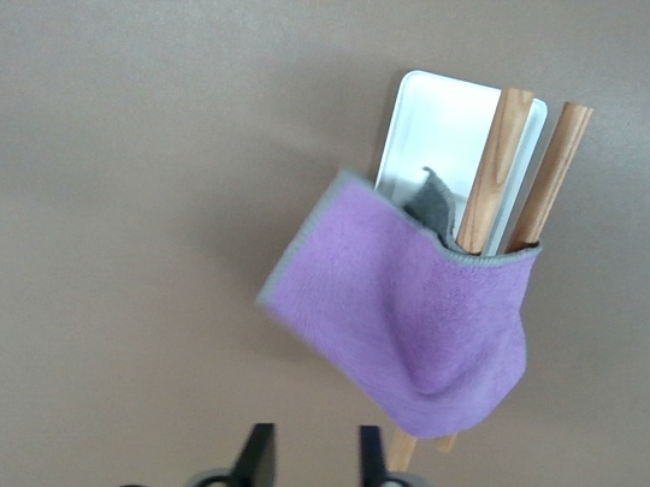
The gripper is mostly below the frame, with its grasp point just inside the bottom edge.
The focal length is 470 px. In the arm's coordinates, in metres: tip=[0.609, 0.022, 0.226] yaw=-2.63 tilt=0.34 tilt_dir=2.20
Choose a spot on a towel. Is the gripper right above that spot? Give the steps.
Towel: at (415, 318)
Going straight down, the gripper lands at: (318, 292)
Error right in the picture ~ 0.055 m
Error up in the picture ~ 0.001 m
Picture right, in the arm's axes = (cos(yaw), sin(yaw)) = (cos(-2.63), sin(-2.63)) = (-0.872, -0.490)
Picture up, in the arm's axes = (-sin(yaw), cos(yaw)) = (0.490, -0.872)
Move = error right * picture right + error up * picture up = 0.055 * (-0.872, -0.490) + 0.001 * (0.490, -0.872) = (-0.047, -0.028) m
Target = tip + move = (0.609, 0.022) + (-0.047, -0.028) = (0.562, -0.006) m
Length of the move = sqrt((-0.047)**2 + (-0.028)**2) = 0.055 m
Lined up (within 0.02 m)? 0.055 >= 0.02, so no
